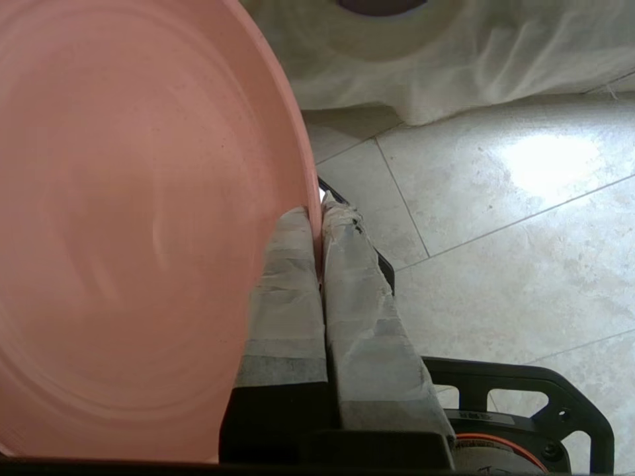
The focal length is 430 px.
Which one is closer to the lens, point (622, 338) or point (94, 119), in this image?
point (94, 119)
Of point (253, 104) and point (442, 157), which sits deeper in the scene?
point (442, 157)
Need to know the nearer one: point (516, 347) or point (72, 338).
point (72, 338)
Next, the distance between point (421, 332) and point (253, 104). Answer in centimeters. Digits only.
105.0
